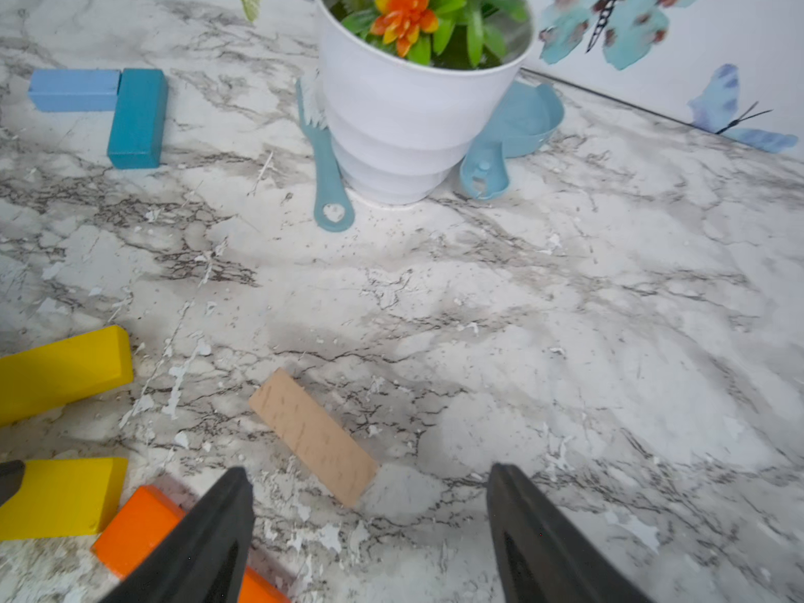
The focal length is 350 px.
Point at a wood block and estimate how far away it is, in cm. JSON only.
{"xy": [289, 411], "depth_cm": 18.9}
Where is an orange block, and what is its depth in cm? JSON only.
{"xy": [149, 516], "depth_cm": 16.0}
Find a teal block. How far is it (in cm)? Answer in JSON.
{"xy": [141, 99], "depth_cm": 26.8}
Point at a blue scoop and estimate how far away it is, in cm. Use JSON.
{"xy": [526, 119], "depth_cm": 34.2}
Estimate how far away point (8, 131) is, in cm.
25.6
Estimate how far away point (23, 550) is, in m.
0.160
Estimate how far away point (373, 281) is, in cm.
24.6
